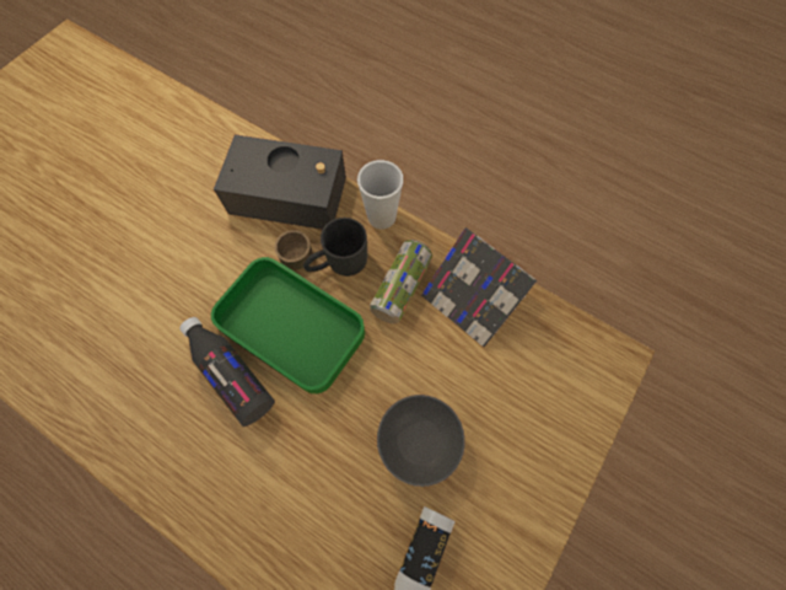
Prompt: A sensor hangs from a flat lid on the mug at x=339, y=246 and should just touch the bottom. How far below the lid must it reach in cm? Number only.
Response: 6.6

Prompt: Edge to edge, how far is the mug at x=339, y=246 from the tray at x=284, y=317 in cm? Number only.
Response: 1.2

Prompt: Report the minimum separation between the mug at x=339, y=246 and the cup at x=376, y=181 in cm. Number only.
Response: 3.2

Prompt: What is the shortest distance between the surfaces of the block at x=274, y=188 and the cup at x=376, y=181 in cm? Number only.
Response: 4.8

